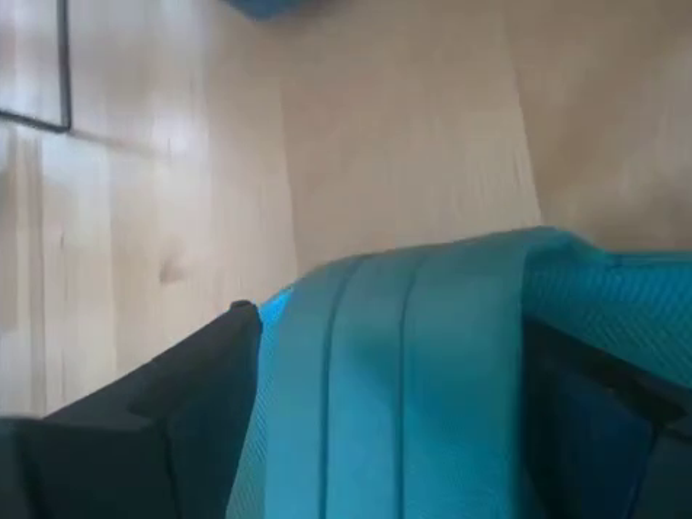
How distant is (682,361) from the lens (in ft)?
0.32

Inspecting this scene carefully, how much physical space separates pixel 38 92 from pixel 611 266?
40.7 centimetres

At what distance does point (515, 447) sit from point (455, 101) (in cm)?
11.6

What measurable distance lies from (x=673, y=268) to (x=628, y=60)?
67 millimetres

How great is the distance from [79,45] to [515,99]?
1.019 ft

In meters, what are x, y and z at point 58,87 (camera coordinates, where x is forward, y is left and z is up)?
(0.333, 0.209, 0.125)

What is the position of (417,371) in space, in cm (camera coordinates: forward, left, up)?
(10.3, -1.5, -2.4)

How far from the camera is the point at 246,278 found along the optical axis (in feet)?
0.71

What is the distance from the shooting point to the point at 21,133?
371 millimetres

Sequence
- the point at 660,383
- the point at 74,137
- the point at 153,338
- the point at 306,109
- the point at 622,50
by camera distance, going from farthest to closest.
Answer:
the point at 74,137, the point at 153,338, the point at 306,109, the point at 622,50, the point at 660,383

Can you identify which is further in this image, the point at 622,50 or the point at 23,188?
the point at 23,188

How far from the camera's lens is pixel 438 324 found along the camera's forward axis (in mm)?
102

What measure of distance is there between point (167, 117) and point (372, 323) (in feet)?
0.66

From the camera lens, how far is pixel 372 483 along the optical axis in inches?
4.22

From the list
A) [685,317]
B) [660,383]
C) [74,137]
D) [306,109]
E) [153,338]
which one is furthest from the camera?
[74,137]

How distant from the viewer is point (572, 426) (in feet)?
0.24

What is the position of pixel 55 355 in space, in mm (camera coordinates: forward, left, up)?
(319, 203, -67)

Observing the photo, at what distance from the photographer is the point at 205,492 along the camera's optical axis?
0.08m

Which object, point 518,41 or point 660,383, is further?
point 518,41

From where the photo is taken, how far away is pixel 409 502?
0.10 m

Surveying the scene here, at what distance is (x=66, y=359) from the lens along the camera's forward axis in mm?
310

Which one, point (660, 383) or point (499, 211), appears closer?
point (660, 383)

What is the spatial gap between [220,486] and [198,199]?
0.17 meters
